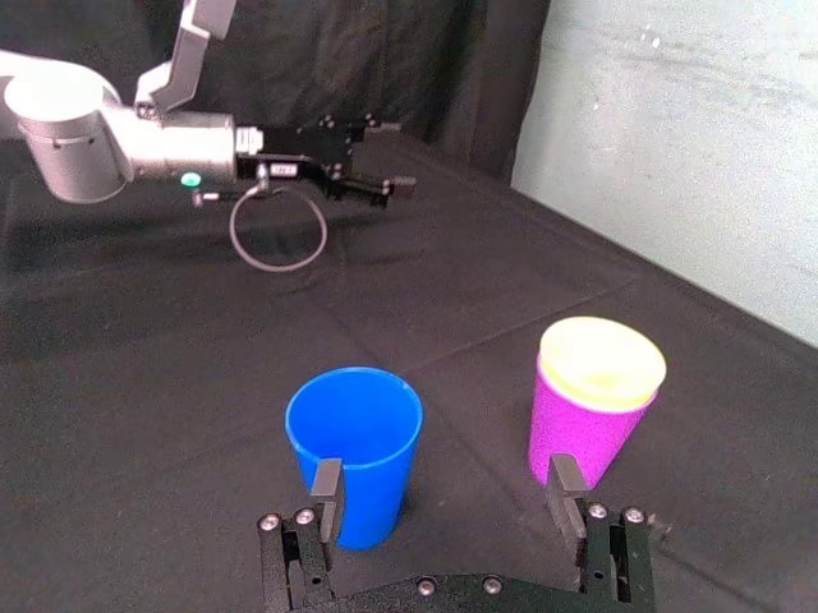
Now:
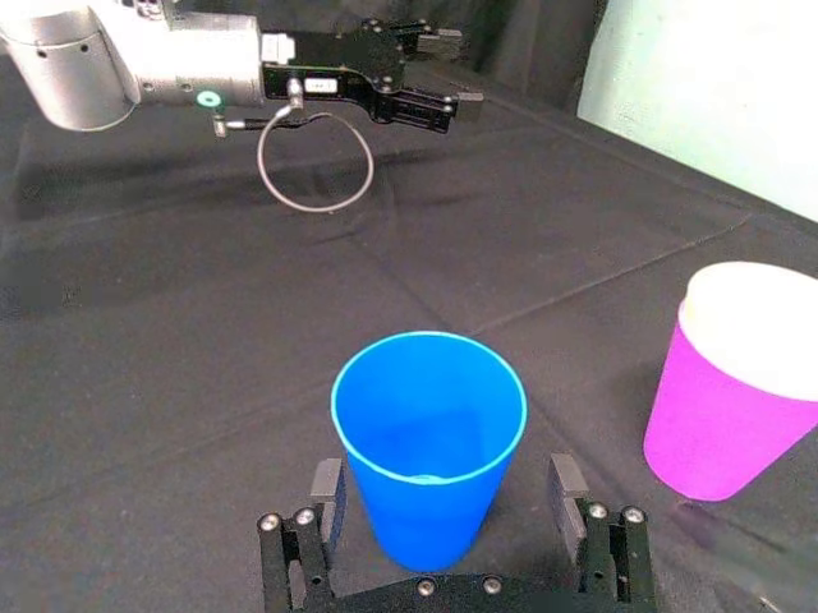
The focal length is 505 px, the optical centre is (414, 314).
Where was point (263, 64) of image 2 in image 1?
[237, 154]
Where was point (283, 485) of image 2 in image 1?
[247, 490]
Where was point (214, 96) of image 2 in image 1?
[195, 177]
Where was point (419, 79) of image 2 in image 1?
[373, 148]
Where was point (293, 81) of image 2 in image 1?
[261, 166]
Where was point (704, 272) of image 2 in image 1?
[557, 325]
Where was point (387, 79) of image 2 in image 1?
[338, 167]
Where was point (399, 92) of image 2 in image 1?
[347, 177]
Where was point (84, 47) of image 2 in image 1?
[92, 140]
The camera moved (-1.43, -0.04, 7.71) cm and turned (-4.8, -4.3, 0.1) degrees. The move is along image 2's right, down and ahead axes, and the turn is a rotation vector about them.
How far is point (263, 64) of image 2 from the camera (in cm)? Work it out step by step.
Match in image 1: (237, 154)
Lens distortion: small
With the camera's turn undone = (237, 154) rotated by (4.8, 4.3, -0.1) degrees = (274, 111)
Disparity in y = 111 - 64 = 47 px
Pixels from centre = 111 - 314 = -203 px
Depth = (focal length * move down - pixels from centre * move ahead) / disparity = (505 * (-0.04) - (-203) * 7.71) / 47 = (-20.2 - (-1565.13)) / 47 = 1544.93 / 47 = 32.9 cm
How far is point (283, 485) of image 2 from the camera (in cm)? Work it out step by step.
Match in image 1: (247, 490)
Lens distortion: small
With the camera's turn undone = (247, 490) rotated by (4.8, 4.3, -0.1) degrees = (292, 441)
Disparity in y = 441 - 485 = -44 px
Pixels from centre = 441 - 314 = 127 px
Depth = (focal length * move down - pixels from centre * move ahead) / disparity = (505 * (-0.04) - 127 * 7.71) / (-44) = (-20.2 - 979.17) / (-44) = -999.37 / (-44) = 22.7 cm
